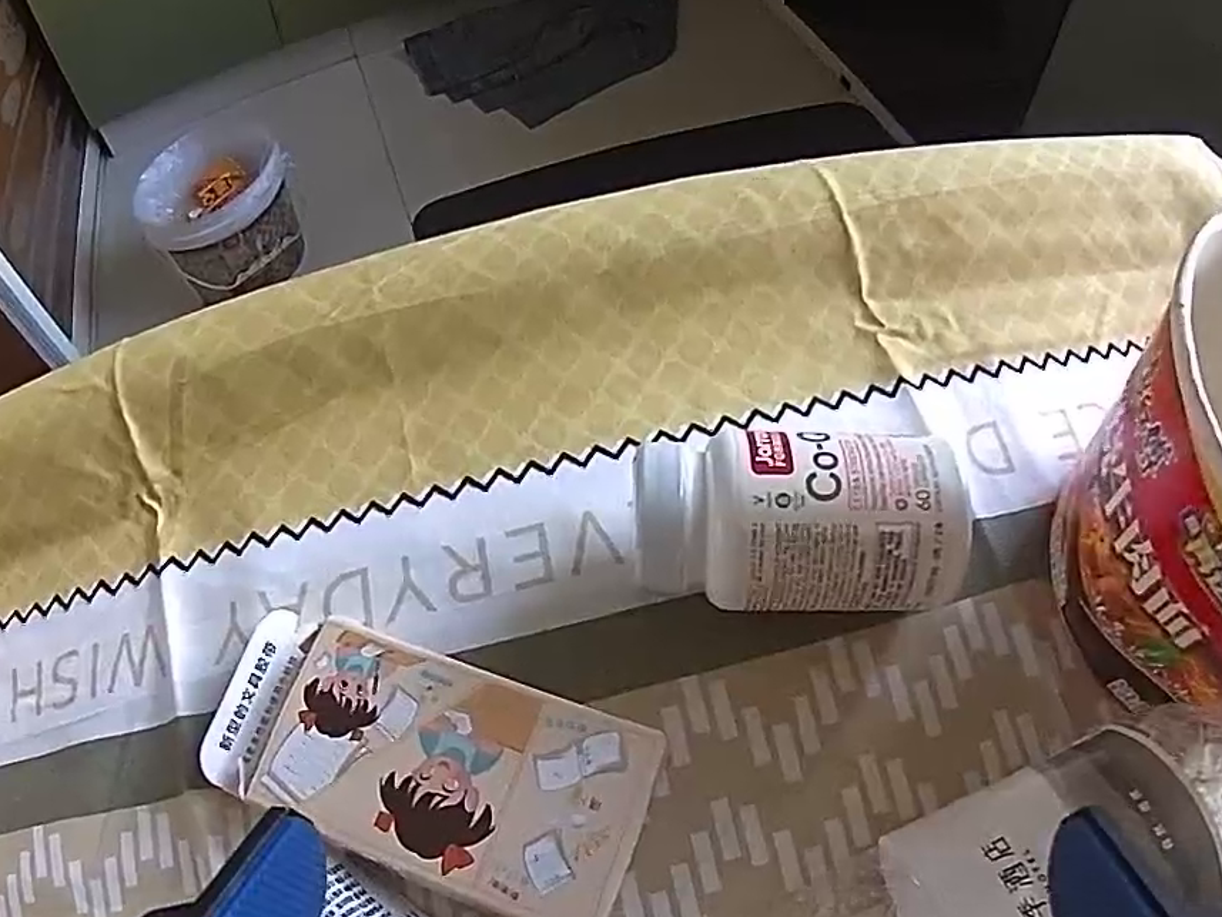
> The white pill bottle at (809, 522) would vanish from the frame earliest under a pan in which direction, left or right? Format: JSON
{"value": "left"}
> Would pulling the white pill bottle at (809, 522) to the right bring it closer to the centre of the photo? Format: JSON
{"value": "no"}
